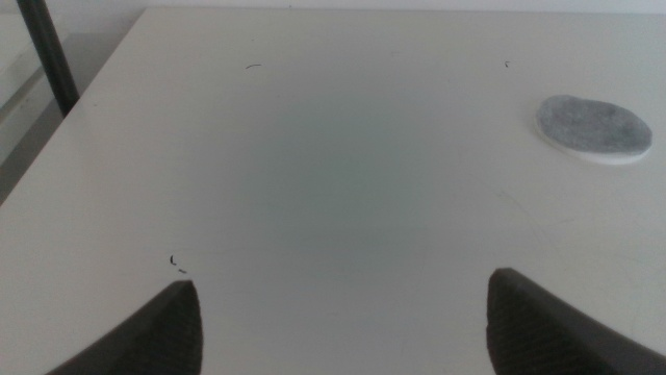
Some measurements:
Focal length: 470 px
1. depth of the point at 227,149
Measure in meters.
0.362 m
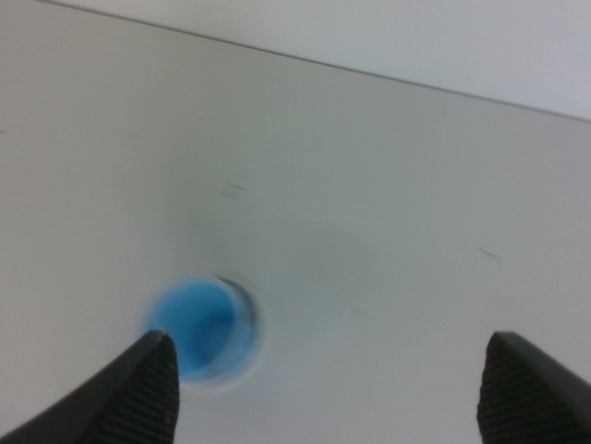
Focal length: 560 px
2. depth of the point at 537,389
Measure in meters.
0.093 m
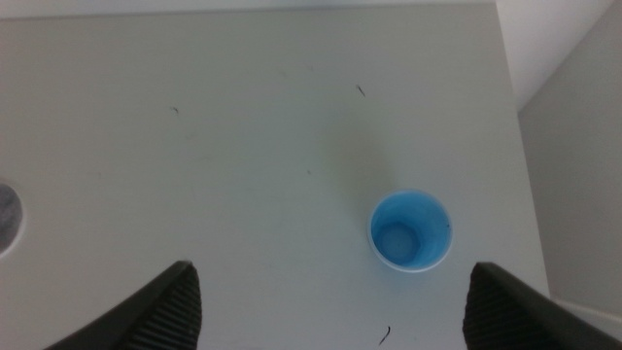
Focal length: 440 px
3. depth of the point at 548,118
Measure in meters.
0.688 m
